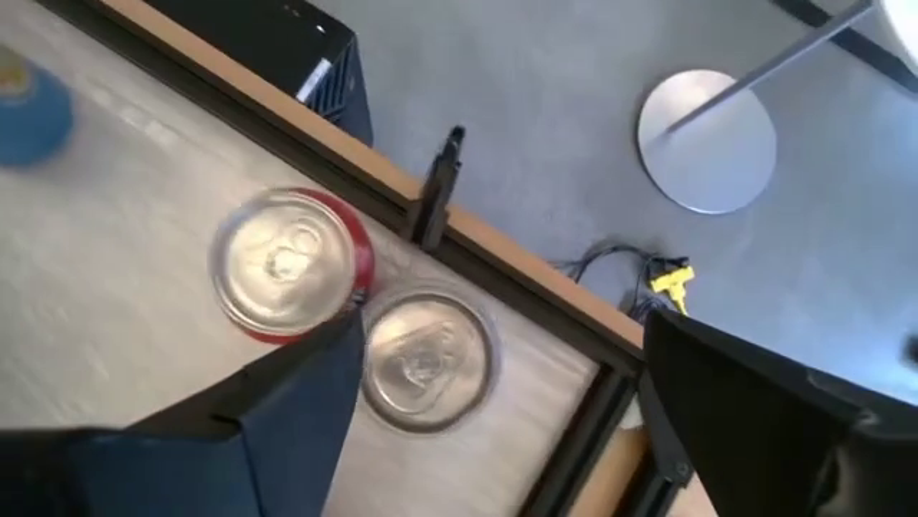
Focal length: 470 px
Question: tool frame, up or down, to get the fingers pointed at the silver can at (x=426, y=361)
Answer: down

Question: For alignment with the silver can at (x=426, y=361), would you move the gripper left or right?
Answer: left

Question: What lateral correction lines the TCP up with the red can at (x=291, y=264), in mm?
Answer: left: 75 mm

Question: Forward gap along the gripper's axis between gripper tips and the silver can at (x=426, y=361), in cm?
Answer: 16.9 cm

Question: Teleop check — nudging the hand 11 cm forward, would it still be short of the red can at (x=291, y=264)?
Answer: no

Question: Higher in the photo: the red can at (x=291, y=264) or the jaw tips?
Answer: the red can at (x=291, y=264)

